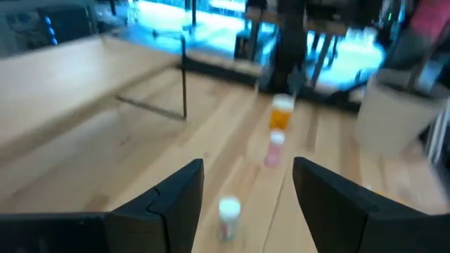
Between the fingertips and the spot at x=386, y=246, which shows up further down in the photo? In the photo, the spot at x=386, y=246 appears further down.
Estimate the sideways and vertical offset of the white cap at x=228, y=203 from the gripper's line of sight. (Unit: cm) Needs 0.9 centimeters to the left and 12.4 centimeters down to point at the white cap at x=228, y=203.
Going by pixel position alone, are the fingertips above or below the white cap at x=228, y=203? The fingertips appear above the white cap at x=228, y=203 in the camera image.
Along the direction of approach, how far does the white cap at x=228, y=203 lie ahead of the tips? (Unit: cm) 13.2 centimeters along the approach axis.
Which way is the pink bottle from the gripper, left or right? The pink bottle? right.
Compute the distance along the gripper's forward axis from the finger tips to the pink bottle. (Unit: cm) 27.3 centimeters.
